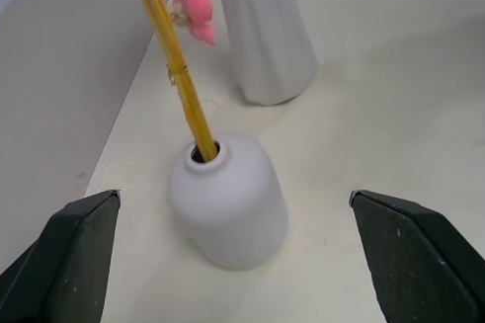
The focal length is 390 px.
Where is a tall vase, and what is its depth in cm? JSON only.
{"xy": [275, 63], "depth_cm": 33.5}
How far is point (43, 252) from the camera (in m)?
0.069
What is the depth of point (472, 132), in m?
0.279
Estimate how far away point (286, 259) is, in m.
0.272
